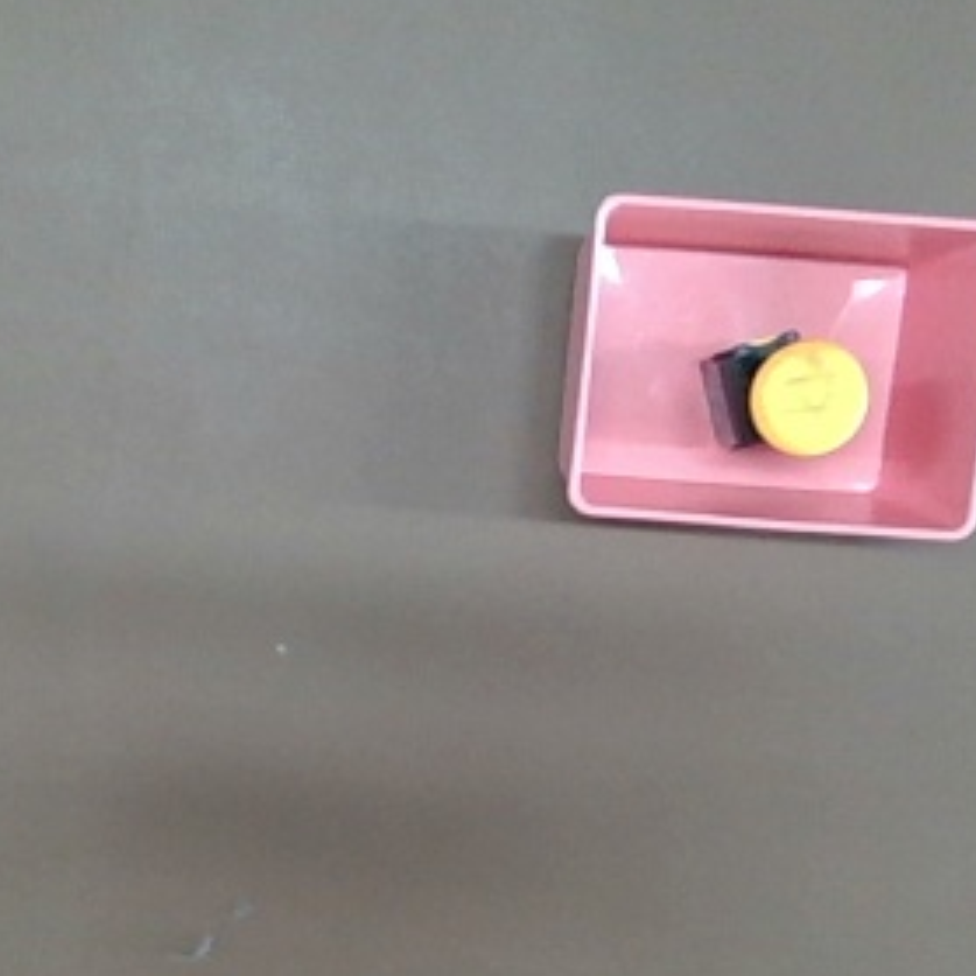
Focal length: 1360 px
(1) Hey, the place where the yellow button at pixel <809, 390> is: how would the pink tray at pixel <687, 278> have to move to get there, in the camera's left/right, up/down and forward/back? Report lengths in mm. Roughly is fine. Use signs: + is left and down and forward.
Solution: -21, +55, -71
(2) Quick one: the yellow button narrower than 15 mm?
Solution: No
